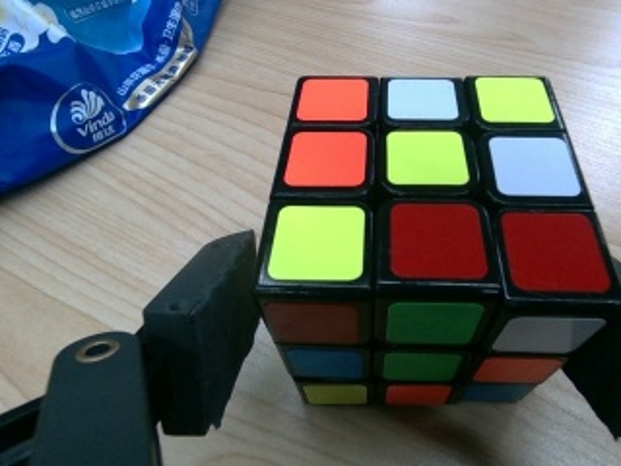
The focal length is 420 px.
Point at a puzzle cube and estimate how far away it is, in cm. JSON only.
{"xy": [429, 175], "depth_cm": 6.7}
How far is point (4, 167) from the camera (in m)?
0.141
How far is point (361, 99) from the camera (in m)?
0.078
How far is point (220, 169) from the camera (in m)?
0.157
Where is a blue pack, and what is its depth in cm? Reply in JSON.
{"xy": [66, 88], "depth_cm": 15.0}
